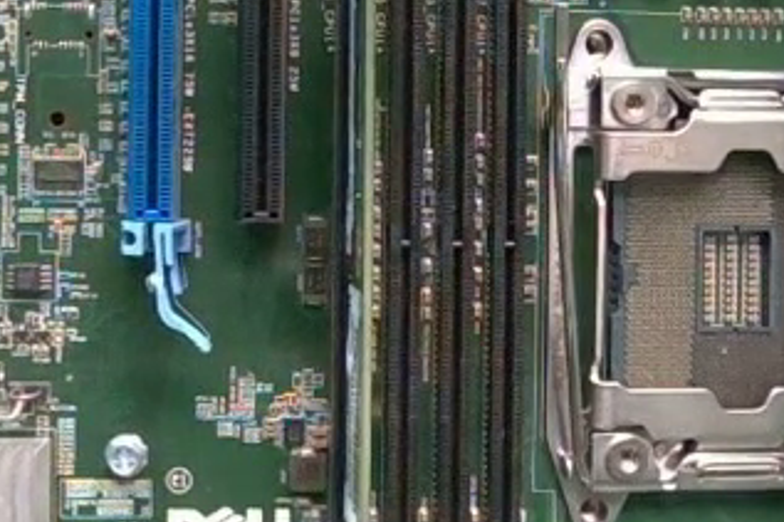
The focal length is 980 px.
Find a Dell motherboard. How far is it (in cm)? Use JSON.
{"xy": [72, 449], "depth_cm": 19.3}
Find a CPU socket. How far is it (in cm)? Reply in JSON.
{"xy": [745, 263], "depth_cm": 19.9}
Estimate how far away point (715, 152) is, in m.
0.192
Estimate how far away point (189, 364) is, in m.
0.195
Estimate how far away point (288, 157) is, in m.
0.196
